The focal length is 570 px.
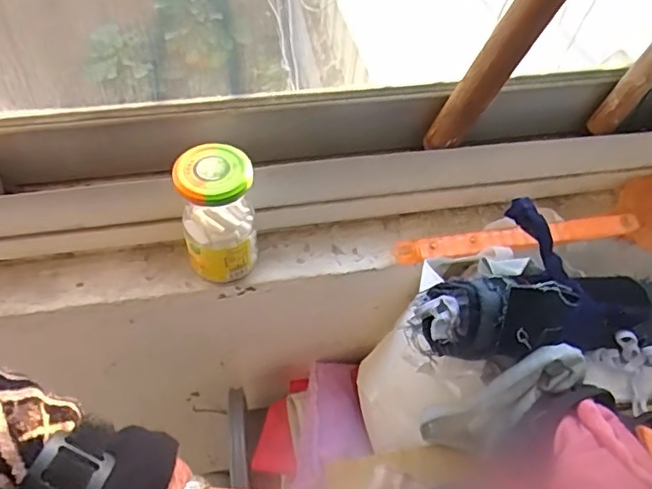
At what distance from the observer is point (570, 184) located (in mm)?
594

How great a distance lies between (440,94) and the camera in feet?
1.708

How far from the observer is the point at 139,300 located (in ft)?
1.681

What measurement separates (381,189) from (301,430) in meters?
0.281

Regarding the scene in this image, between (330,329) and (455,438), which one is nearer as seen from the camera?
(455,438)

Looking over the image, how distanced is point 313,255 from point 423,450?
0.202 metres

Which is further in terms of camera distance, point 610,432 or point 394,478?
point 394,478

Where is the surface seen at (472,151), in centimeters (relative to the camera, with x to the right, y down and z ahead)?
(13.8, -8.7, 53.7)

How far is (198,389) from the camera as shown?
704 millimetres

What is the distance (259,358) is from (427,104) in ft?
1.108

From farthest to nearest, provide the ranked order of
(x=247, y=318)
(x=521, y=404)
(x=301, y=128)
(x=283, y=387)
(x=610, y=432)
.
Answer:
(x=283, y=387)
(x=247, y=318)
(x=301, y=128)
(x=521, y=404)
(x=610, y=432)

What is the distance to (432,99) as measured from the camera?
52.2cm

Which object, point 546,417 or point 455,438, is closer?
point 546,417

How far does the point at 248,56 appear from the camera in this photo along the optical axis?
46.0 cm

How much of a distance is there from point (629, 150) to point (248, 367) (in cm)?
47.4

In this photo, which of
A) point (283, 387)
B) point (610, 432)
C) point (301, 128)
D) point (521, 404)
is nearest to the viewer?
point (610, 432)

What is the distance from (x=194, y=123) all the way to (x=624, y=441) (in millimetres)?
417

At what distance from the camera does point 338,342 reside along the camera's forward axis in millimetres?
659

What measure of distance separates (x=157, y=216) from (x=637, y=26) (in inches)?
26.02

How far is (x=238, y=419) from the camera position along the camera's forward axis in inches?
23.23

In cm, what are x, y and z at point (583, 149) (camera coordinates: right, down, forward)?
(25.2, -9.3, 55.9)

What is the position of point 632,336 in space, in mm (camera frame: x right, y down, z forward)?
(270, 82, 505)

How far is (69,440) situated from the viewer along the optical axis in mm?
298
